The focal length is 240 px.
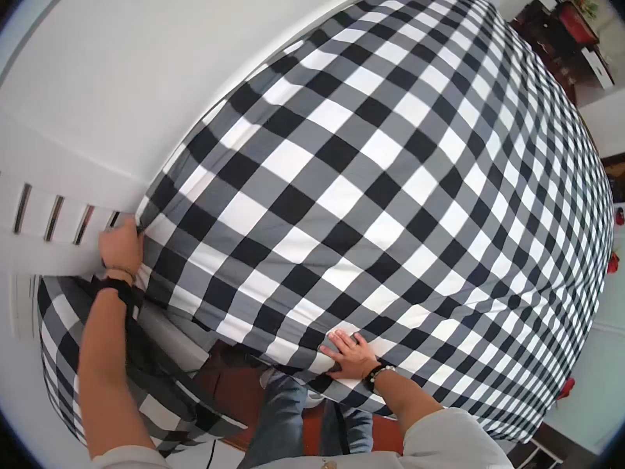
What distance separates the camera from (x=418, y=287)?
19.39 inches

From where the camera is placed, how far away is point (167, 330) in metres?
0.410

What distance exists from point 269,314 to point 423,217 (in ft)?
1.225

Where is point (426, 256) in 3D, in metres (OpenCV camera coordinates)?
(0.240, 0.049, 0.467)

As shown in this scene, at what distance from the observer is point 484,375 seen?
519 millimetres

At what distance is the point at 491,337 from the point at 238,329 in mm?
688

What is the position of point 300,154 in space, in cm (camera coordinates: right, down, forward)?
(-2.1, -13.4, 39.2)

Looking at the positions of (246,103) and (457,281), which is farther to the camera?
(457,281)

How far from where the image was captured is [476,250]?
0.475 metres

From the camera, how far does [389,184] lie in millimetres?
427

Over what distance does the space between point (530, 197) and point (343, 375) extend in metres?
0.742

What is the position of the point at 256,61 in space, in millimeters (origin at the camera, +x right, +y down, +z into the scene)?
(-127, -377, 417)

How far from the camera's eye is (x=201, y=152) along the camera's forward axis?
0.394 meters

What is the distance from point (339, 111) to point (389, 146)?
4.45 inches

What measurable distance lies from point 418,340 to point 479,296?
0.197 meters

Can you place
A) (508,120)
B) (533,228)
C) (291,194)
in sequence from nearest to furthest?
(291,194) → (508,120) → (533,228)

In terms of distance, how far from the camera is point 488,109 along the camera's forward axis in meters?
0.425

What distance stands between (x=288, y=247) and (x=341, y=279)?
0.423 ft

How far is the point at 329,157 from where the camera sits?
0.398m

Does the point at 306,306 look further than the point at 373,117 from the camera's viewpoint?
Yes

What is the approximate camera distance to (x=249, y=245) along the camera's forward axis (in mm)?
424

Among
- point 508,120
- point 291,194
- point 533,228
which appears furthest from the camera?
point 533,228

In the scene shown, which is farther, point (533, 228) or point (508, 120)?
point (533, 228)
